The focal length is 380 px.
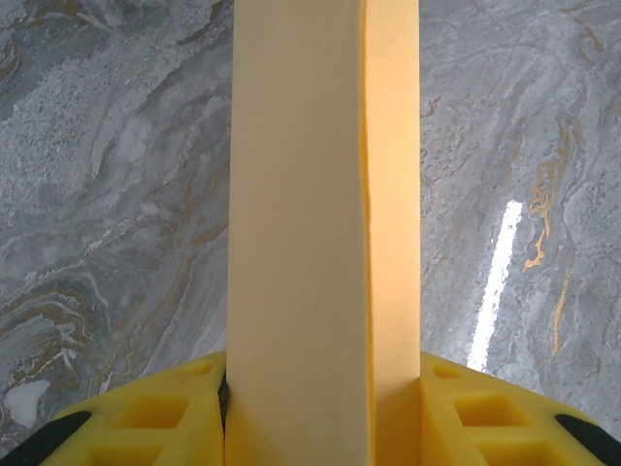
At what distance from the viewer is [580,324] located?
0.176 m

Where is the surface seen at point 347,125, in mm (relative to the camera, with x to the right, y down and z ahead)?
(6, -21, 74)

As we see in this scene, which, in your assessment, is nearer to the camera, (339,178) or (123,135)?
(339,178)

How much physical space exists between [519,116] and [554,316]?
98mm

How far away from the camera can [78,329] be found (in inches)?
7.02

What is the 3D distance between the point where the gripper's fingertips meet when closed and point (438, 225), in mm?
114

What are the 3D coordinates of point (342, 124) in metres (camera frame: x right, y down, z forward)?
(0.005, -0.021, 0.074)

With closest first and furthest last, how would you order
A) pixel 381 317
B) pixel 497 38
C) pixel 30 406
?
pixel 381 317
pixel 30 406
pixel 497 38

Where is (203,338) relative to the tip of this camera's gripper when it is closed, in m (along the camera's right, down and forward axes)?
(-0.054, 0.014, 0.084)

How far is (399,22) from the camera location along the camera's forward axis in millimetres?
78

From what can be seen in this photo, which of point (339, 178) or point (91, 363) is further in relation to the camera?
point (91, 363)

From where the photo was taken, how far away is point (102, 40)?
0.197 m

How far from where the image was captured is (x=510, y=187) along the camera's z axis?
18.5 centimetres

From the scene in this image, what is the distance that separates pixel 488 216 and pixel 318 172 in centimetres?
13.7

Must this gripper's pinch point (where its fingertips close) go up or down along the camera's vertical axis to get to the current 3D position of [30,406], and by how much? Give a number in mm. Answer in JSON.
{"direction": "down", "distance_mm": 45}

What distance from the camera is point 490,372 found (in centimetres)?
17.4

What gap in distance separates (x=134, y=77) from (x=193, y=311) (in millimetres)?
123

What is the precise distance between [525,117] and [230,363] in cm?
18.7

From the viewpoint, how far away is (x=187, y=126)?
0.626 ft

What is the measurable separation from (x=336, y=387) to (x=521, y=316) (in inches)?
5.60

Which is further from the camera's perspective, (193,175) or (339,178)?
(193,175)

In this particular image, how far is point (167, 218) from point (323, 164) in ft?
0.437

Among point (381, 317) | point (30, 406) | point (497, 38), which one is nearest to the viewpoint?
point (381, 317)

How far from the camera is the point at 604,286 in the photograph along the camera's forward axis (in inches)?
7.02

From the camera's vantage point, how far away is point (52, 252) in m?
0.183

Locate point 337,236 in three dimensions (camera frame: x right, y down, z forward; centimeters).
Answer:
(0.4, 0.1, 7.3)

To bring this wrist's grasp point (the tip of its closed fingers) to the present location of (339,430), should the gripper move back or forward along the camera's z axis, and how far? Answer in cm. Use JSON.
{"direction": "back", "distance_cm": 2.4}
